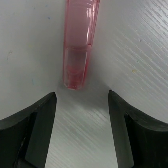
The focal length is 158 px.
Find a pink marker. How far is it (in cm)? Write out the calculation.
Pixel: (78, 45)
Endpoints: (64, 32), (93, 34)
Size in pixels = √((93 - 64)² + (34 - 32)²) = 29 px
Physical size ≈ 2.5 cm
Distance from the camera = focal length · physical size / size in pixels = 158 · 2.5 / 29 = 13.6 cm
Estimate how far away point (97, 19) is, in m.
0.136
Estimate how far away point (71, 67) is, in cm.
14.1
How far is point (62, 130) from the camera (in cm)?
17.3
